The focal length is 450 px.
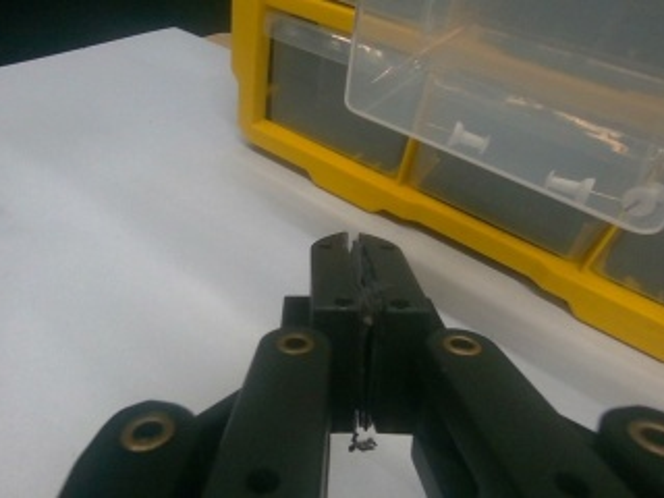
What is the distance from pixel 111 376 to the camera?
0.651 ft

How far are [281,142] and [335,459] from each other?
22.1cm

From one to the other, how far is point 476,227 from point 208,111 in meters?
0.251

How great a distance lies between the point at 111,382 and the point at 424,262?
0.618 ft

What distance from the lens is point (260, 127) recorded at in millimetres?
337

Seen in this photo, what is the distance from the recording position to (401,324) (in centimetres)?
8.0

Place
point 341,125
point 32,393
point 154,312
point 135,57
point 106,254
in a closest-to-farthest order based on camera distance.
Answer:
point 32,393
point 154,312
point 106,254
point 341,125
point 135,57

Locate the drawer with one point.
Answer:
(540, 94)

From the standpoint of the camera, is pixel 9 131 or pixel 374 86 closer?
pixel 374 86

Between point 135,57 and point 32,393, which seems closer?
point 32,393

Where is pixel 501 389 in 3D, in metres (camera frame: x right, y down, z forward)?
(0.023, 0.020, 0.064)

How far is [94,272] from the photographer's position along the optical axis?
0.789ft

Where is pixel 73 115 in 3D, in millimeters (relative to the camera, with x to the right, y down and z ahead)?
(-211, -110, 355)

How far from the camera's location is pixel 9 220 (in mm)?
259

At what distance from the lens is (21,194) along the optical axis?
0.277 meters

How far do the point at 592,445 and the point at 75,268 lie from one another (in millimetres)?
251

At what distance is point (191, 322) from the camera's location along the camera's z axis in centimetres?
22.7

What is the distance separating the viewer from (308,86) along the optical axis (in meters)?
0.308
